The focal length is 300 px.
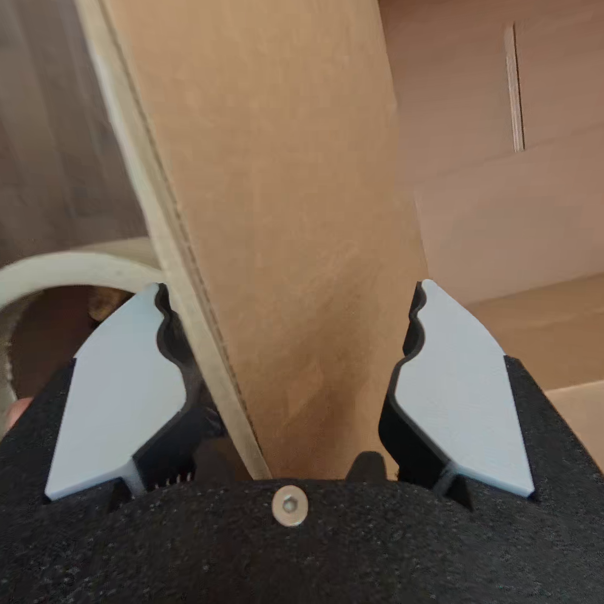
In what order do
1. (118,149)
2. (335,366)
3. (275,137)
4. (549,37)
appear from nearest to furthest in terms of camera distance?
(275,137) → (335,366) → (549,37) → (118,149)

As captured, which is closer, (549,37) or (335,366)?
(335,366)

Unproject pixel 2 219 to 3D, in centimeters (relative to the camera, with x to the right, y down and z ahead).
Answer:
(-122.1, -33.7, 119.4)

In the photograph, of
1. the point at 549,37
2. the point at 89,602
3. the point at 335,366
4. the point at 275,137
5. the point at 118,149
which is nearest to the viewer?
the point at 89,602

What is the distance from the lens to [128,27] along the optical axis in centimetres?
6.7

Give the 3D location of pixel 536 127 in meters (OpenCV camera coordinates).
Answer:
(0.301, -0.225, 0.399)

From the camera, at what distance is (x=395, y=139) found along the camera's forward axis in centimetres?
21.9

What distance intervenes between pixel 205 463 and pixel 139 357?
0.04 meters

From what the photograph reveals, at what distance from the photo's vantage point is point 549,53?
14.76 inches

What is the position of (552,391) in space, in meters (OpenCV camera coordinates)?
(0.218, 0.078, 0.274)

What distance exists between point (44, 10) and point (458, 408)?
1636 millimetres

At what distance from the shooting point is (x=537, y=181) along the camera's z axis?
418 mm

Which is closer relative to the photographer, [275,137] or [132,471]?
[132,471]

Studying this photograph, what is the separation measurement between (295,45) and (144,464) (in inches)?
5.93

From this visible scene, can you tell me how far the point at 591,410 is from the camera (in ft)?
0.90

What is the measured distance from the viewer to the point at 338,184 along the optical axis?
0.481 feet

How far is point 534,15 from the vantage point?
365 millimetres

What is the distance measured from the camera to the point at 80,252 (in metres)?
0.36

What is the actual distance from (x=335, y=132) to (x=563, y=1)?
447 millimetres

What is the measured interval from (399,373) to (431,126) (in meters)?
0.43

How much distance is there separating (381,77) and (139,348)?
0.725ft

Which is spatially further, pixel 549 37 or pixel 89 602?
pixel 549 37

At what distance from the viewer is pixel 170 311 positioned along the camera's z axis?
4.55 inches
